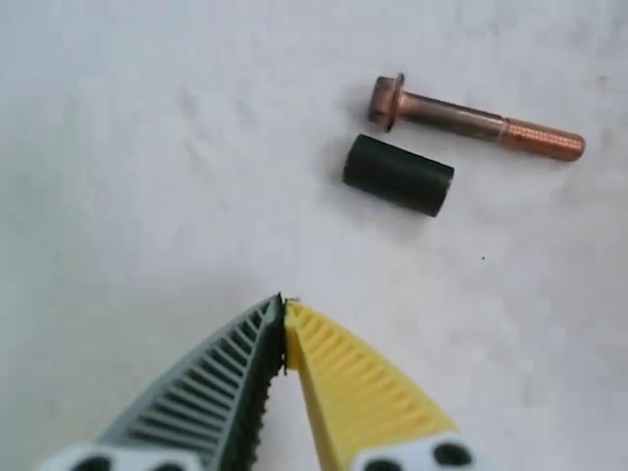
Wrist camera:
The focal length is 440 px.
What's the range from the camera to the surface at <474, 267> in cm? 15.0 centimetres
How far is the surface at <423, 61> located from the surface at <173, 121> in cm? 10.0 centimetres
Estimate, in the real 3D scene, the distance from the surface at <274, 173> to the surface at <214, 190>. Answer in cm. 2.3 centimetres
